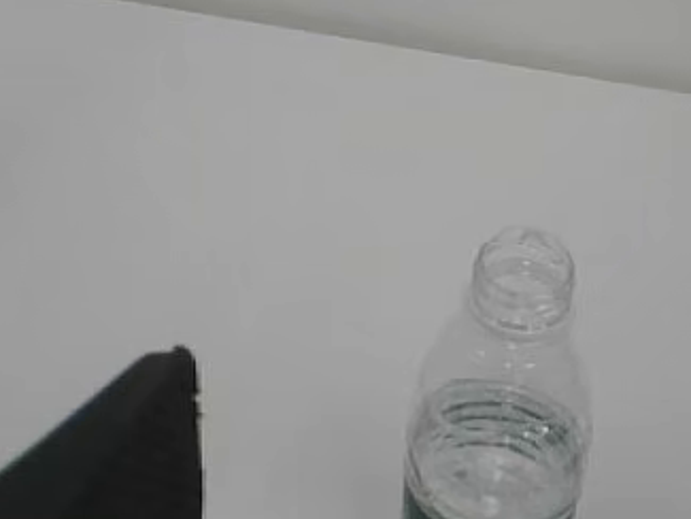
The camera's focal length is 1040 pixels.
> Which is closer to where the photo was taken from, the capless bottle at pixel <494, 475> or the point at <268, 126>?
capless bottle at pixel <494, 475>
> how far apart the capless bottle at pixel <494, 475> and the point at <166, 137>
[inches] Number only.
14.4
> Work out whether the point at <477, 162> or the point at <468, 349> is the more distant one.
point at <477, 162>
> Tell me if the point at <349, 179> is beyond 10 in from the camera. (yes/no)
Yes.
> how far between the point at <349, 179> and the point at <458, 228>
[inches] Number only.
2.9
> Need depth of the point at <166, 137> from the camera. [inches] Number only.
24.7
